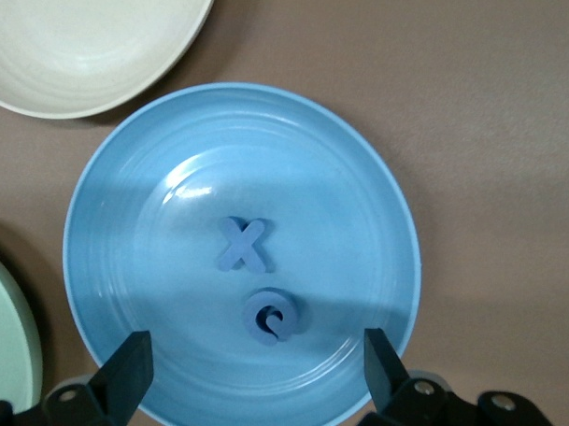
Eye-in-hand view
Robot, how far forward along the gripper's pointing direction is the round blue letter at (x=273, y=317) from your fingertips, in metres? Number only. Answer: 0.04
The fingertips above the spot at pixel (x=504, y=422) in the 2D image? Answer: yes
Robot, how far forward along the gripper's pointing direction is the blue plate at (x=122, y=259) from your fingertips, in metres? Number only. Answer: 0.06
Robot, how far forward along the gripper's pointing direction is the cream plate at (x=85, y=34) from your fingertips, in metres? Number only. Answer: 0.07
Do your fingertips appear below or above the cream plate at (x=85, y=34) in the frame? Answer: below
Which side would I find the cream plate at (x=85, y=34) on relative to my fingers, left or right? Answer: left
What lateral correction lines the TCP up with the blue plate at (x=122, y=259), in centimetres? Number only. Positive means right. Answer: -8
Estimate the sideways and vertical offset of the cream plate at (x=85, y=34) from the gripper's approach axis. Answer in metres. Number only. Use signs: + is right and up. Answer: -0.11, 0.15
